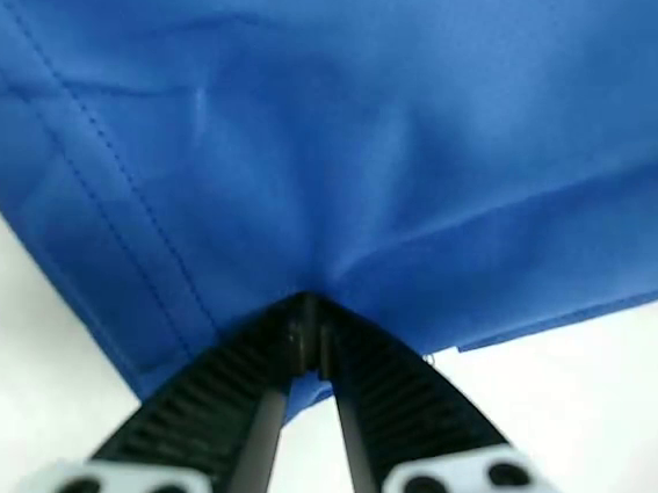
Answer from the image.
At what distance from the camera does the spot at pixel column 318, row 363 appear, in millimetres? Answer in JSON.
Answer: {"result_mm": 118}
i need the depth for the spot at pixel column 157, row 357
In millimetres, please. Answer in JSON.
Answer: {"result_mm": 125}
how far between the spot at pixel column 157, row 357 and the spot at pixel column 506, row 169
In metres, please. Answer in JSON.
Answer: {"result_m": 0.091}
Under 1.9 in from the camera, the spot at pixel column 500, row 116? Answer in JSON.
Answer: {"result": false}
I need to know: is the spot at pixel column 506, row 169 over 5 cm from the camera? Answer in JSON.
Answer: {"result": true}
